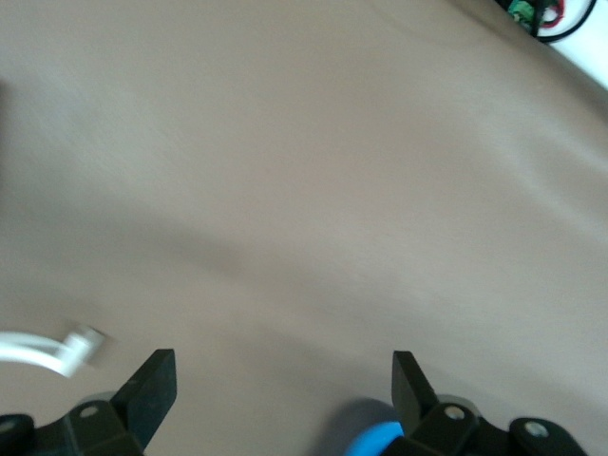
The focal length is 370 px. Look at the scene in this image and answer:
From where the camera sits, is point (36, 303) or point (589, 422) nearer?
point (36, 303)

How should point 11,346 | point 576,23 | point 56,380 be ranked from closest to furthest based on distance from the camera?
point 11,346, point 56,380, point 576,23

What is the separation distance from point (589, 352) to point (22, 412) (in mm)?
468

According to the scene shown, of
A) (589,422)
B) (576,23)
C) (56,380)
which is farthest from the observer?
(589,422)

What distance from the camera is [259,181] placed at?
0.28 metres

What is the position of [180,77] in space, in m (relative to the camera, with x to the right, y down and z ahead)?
(-0.091, -0.110, 0.261)

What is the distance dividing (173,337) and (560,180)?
349 millimetres

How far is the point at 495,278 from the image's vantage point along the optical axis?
316 millimetres

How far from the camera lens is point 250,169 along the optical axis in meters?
0.27

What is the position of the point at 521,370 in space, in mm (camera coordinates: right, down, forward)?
(191, 123, 326)

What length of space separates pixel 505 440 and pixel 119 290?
25.0 centimetres

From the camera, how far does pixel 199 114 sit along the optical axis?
0.27 metres

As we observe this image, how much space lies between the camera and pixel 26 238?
9.85 inches

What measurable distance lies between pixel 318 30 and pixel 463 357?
291 millimetres

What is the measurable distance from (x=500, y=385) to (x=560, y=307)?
8.9 cm

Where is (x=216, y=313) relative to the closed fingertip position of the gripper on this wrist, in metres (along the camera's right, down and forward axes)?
(-0.058, -0.001, 0.112)

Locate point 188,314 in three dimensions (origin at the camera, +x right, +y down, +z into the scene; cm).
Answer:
(-8.8, 6.1, 27.2)

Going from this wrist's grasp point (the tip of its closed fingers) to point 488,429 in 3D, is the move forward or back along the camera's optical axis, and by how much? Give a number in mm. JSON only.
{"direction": "back", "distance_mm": 60}

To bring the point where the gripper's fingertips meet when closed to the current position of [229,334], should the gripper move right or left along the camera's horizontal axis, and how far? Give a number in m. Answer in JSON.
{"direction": "left", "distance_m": 0.049}

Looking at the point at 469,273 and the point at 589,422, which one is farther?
the point at 589,422

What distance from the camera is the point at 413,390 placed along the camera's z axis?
0.389ft

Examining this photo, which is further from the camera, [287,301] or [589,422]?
[589,422]

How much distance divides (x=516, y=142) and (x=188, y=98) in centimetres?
26.8

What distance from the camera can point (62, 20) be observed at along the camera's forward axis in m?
0.24

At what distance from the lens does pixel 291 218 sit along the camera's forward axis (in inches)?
11.08

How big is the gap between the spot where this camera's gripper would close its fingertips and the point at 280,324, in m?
0.12

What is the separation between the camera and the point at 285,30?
27.2 centimetres
